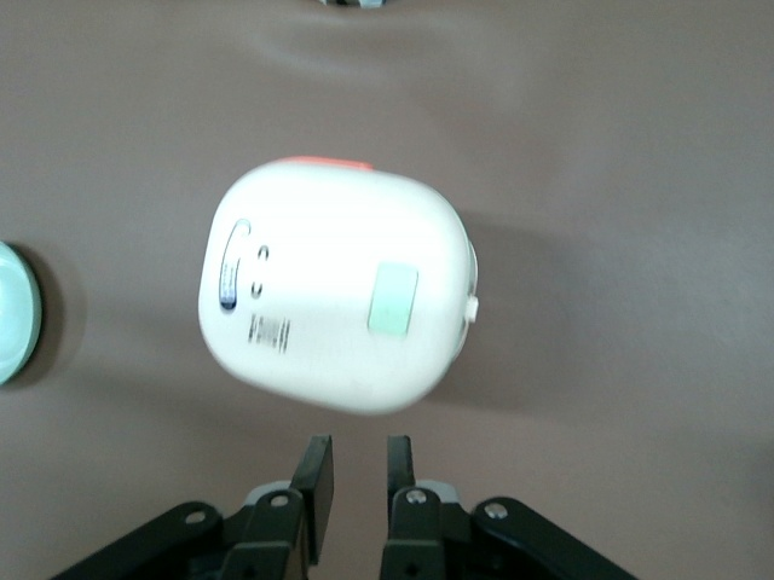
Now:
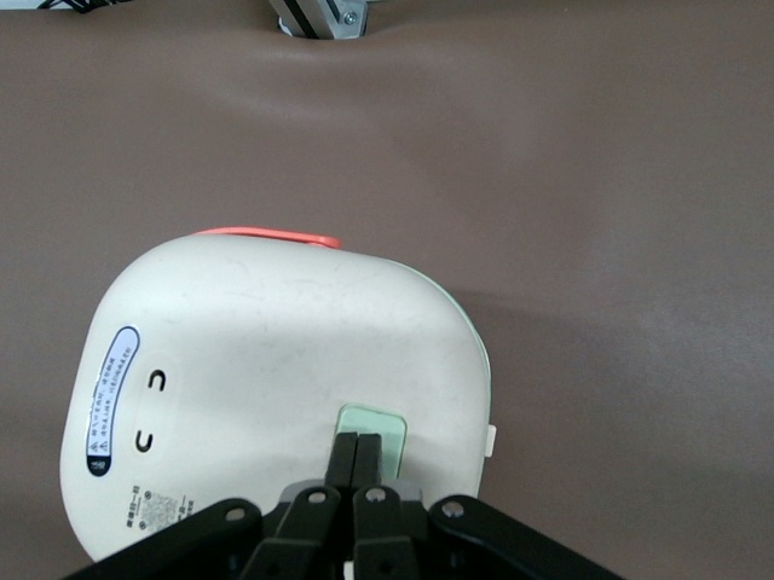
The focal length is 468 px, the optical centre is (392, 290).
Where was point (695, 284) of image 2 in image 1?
[632, 205]
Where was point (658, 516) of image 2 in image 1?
[593, 370]
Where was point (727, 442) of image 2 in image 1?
[645, 319]
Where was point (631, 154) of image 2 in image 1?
[592, 104]
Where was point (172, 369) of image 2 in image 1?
[273, 244]
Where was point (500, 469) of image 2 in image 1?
[483, 340]
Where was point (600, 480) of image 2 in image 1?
[554, 347]
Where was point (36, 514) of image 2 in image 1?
[138, 381]
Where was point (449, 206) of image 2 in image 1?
[451, 145]
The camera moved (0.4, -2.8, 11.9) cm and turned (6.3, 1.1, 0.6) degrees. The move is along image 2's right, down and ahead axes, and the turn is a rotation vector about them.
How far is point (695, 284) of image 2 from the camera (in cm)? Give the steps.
Match in image 1: (632, 205)
Lens distortion: small
Without the rotation = (632, 205) rotated by (-6.3, -1.1, -0.6) degrees = (617, 255)
Disparity in x = 617 − 695 = -78 px
Pixels from centre = 617 − 392 = 225 px
Depth = (focal length × move right − pixels from centre × move ahead) ÷ disparity = (468 × 0.4 − 225 × 11.9) ÷ (-78) = (187.2 − 2677.5) ÷ (-78) = -2490.3 ÷ (-78) = 31.9 cm
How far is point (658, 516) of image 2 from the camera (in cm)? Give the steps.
Match in image 1: (593, 370)
Lens distortion: small
Without the rotation = (593, 370) rotated by (-6.3, -1.1, -0.6) degrees = (588, 421)
Disparity in y = 421 − 516 = -95 px
Pixels from centre = 421 − 290 = 131 px
Depth = (focal length × move down − pixels from centre × move ahead) ÷ disparity = (468 × (-2.8) − 131 × 11.9) ÷ (-95) = (-1310.4 − 1558.9) ÷ (-95) = -2869.3 ÷ (-95) = 30.2 cm
